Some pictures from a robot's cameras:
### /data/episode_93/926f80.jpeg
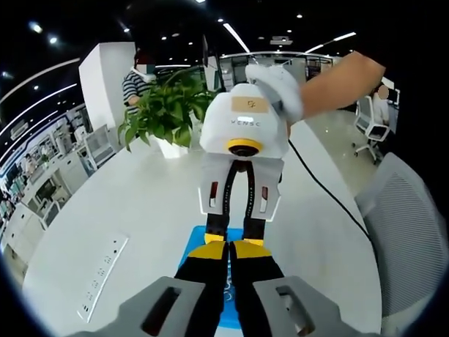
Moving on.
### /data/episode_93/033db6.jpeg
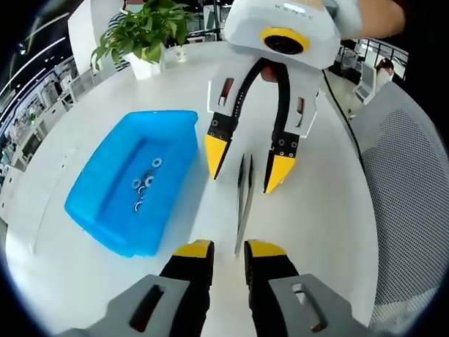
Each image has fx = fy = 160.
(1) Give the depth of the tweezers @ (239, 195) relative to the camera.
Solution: 164 mm.
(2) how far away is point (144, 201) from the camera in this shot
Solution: 105 mm.
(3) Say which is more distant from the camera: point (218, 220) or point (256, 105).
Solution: Point (256, 105).
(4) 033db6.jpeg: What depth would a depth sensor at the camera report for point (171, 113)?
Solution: 179 mm.
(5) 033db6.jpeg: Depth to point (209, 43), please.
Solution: 1123 mm.
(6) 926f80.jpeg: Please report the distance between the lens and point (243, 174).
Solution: 470 mm.
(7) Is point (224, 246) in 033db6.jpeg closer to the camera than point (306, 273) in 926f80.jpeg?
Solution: Yes.
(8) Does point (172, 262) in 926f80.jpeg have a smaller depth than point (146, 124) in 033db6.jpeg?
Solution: No.
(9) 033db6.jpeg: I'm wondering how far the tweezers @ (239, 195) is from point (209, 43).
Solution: 1575 mm.
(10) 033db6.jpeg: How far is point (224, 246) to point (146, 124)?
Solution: 192 mm.
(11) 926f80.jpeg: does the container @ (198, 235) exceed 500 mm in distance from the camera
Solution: No.
